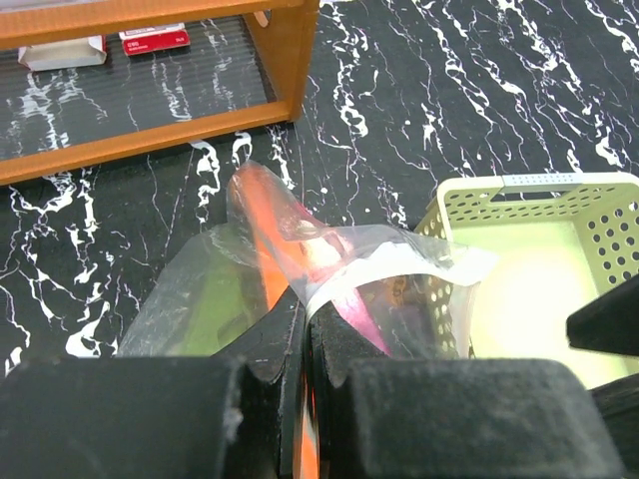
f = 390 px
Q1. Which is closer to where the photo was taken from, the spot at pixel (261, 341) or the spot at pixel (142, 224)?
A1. spot at pixel (261, 341)

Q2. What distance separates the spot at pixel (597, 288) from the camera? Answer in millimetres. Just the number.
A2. 403

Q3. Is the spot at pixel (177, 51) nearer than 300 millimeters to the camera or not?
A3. no

